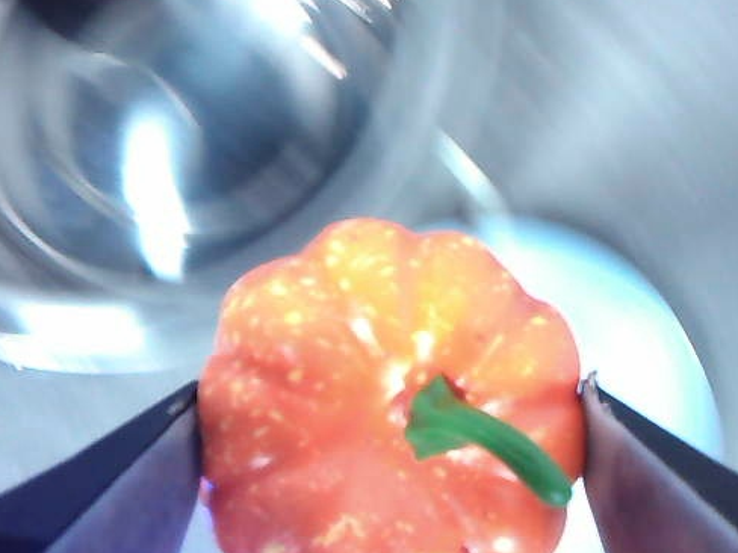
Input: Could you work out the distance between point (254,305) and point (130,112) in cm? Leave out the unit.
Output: 25.5
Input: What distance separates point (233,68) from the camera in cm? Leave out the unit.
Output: 33.8
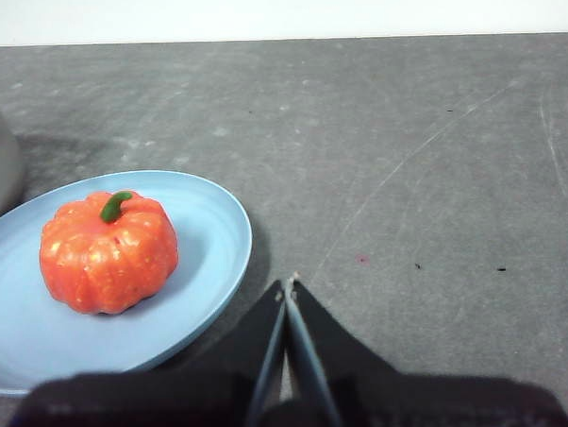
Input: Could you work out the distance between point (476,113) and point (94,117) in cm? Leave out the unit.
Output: 43.9
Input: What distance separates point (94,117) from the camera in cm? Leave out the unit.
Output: 51.6
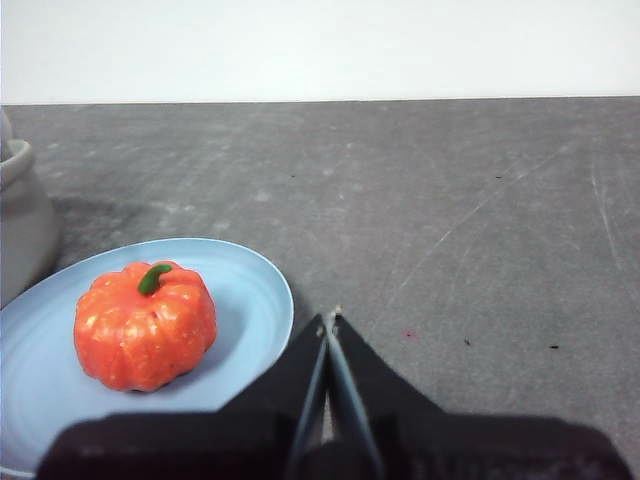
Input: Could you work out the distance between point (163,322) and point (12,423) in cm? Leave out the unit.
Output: 10.6
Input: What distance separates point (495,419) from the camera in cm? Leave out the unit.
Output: 5.7
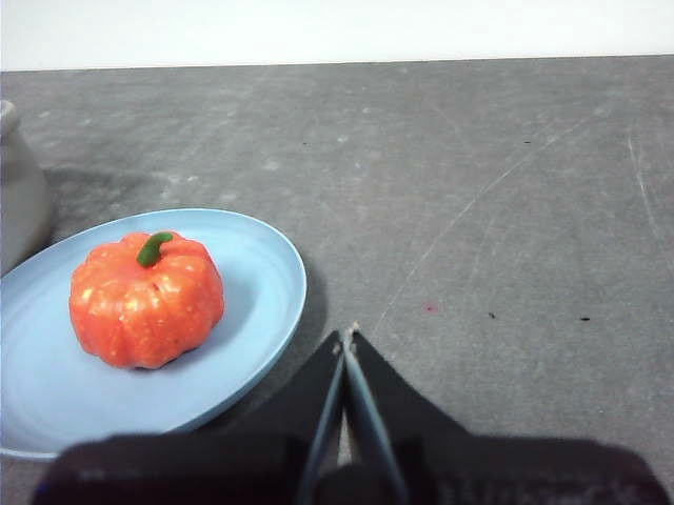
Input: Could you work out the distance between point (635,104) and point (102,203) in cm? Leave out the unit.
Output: 56.1
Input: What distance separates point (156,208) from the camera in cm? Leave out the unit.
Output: 41.4
